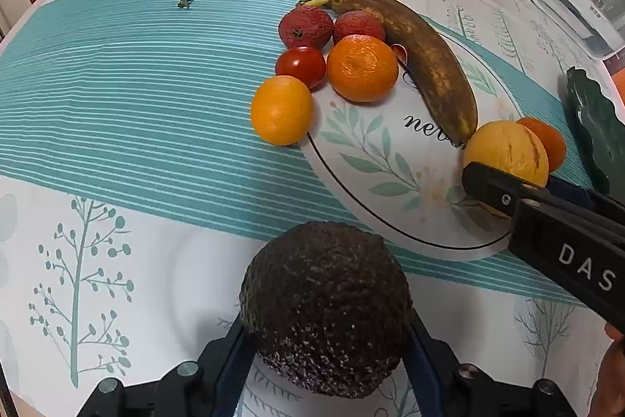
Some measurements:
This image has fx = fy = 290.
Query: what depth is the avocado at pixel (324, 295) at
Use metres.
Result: 0.083
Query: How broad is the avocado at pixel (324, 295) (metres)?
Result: 0.060
